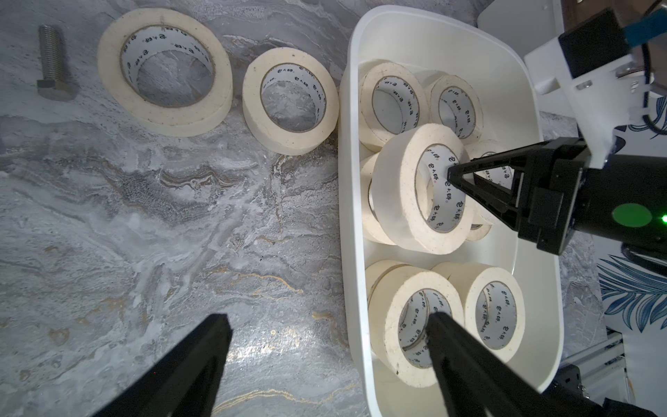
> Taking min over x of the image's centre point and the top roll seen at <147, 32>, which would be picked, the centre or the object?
the object
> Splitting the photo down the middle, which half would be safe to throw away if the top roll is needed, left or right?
right
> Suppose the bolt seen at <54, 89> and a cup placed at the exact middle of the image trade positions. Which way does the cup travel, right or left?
left
